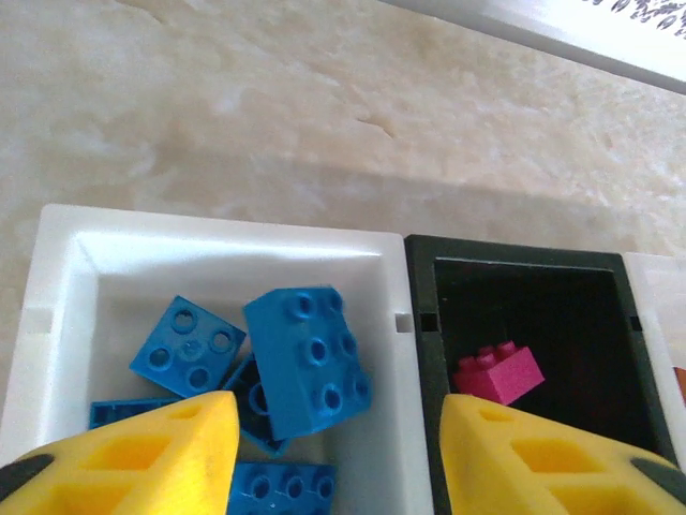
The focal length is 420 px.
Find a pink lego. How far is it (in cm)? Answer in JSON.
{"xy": [504, 372], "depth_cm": 21.2}
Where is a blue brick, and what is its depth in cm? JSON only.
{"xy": [243, 383], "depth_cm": 15.8}
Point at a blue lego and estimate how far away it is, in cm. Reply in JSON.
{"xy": [187, 354], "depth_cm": 15.5}
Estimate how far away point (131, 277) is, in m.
0.158
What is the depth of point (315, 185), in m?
0.249
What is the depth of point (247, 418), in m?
0.155
